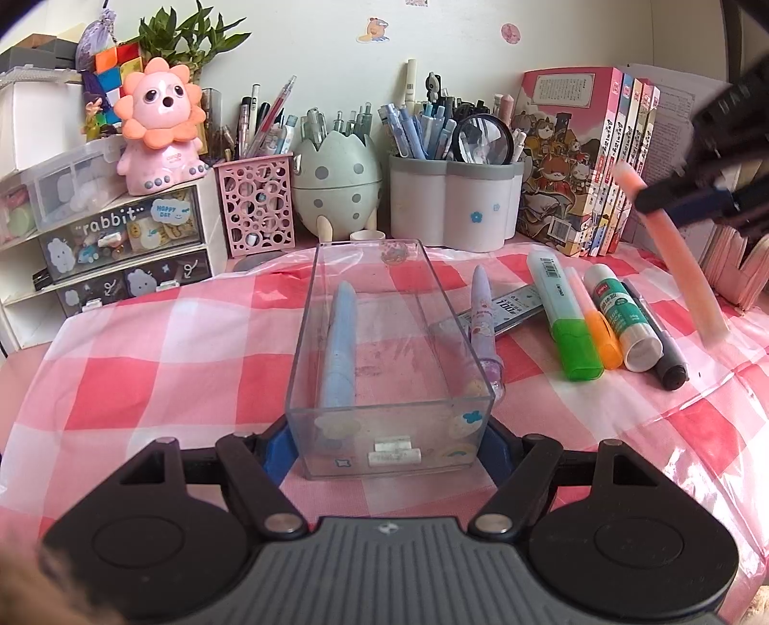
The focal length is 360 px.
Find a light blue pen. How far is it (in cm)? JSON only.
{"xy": [338, 331], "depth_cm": 19.9}
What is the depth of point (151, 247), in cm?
21.9
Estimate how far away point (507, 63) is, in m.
0.355
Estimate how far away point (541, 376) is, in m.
0.192
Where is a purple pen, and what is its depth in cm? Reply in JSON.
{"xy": [483, 317], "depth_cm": 20.9}
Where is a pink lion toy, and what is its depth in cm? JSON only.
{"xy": [160, 124], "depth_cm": 18.0}
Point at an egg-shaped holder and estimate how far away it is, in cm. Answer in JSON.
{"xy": [336, 178], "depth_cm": 30.3}
